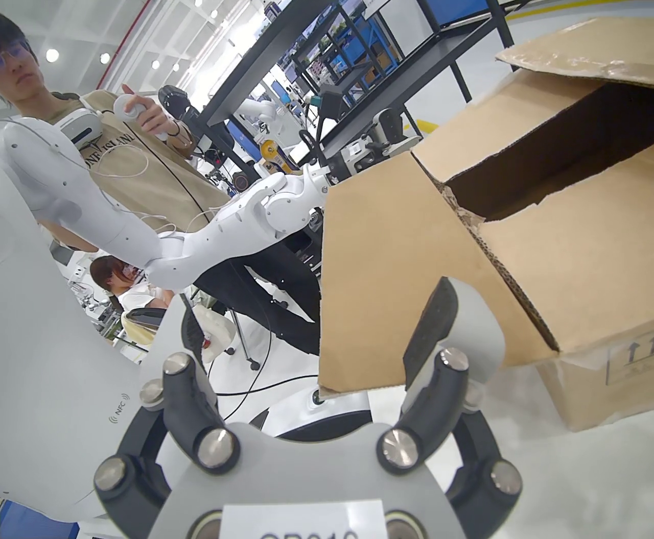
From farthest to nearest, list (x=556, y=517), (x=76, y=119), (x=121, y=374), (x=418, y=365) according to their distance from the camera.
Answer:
1. (x=76, y=119)
2. (x=121, y=374)
3. (x=556, y=517)
4. (x=418, y=365)

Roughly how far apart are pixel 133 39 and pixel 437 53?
534.4 cm

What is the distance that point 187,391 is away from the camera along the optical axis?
71 millimetres

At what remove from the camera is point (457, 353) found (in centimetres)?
7.3

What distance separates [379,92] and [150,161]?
0.820 meters

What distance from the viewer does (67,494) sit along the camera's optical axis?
264 mm

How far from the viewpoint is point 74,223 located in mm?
397

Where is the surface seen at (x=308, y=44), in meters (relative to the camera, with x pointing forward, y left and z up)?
(1.311, 0.054, 1.276)

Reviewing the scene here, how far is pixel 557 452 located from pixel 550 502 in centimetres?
3.9

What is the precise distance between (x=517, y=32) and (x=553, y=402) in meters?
3.247

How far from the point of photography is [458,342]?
0.076 metres

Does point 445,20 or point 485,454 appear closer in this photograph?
point 485,454

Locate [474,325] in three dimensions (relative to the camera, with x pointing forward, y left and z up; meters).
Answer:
(0.077, -0.050, -0.018)

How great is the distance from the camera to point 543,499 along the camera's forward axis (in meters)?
0.176

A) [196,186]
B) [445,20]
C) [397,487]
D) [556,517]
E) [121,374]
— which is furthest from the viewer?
[445,20]

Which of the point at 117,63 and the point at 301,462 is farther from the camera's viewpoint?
the point at 117,63

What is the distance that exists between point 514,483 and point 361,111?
1051 mm

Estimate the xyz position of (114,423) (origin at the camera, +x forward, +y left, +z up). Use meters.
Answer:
(0.296, 0.254, -0.191)

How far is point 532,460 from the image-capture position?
0.647 ft

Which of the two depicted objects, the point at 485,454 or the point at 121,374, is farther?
the point at 121,374

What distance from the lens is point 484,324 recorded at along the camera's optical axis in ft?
0.252

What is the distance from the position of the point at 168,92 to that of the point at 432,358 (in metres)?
1.938

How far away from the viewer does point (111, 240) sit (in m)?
0.441
